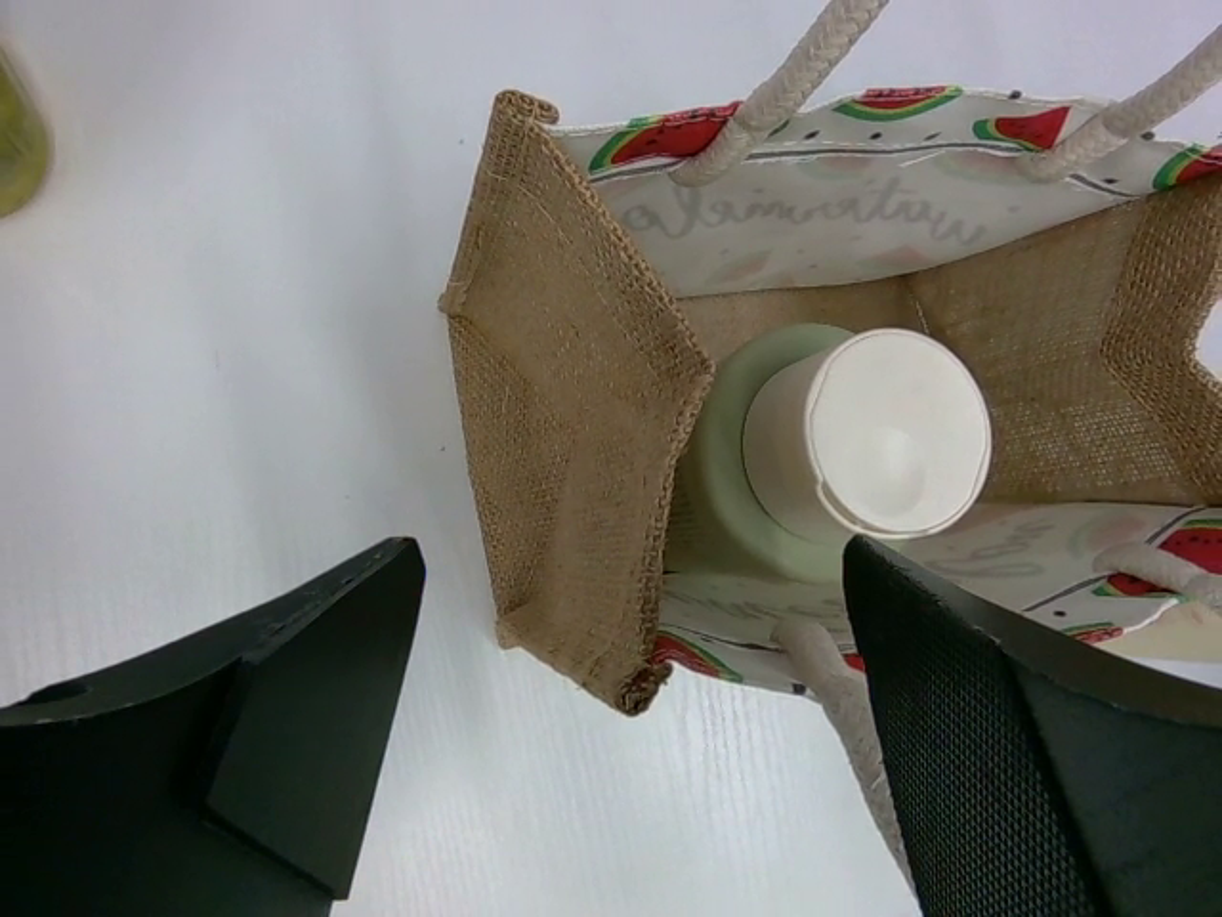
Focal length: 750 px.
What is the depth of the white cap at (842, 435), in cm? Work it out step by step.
Physical span ≈ 5.6 cm
Edge pixels: (742, 440), (990, 429)
Span in pixels = √((990 − 742)² + (440 − 429)²) = 248 px
Distance = focal length × physical span ÷ span in pixels = 750 × 5.6 ÷ 248 = 16.9 cm
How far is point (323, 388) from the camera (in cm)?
27.9
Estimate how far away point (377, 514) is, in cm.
27.8
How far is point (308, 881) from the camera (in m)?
0.099
